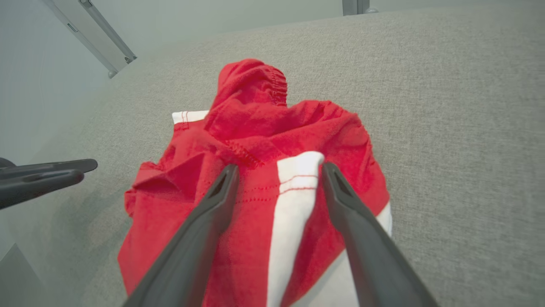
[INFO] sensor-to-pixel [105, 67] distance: 91 cm.
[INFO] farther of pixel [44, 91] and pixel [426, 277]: Pixel [44, 91].
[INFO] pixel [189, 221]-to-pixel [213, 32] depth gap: 67 cm.
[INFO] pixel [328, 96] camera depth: 19 cm.
